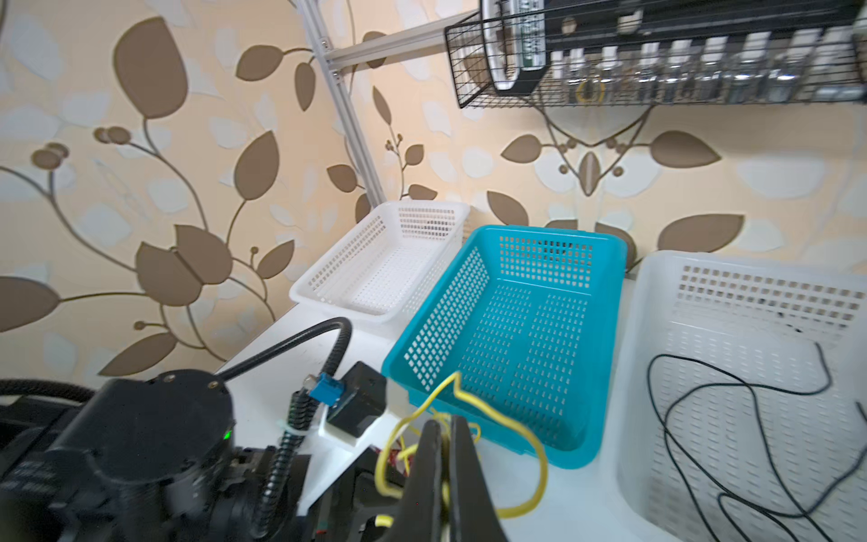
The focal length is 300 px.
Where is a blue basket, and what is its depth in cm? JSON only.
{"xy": [516, 319], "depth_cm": 54.1}
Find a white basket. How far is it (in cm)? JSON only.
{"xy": [742, 315], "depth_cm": 41.3}
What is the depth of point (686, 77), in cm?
27.2
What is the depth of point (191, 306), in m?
0.628
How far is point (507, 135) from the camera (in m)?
0.578
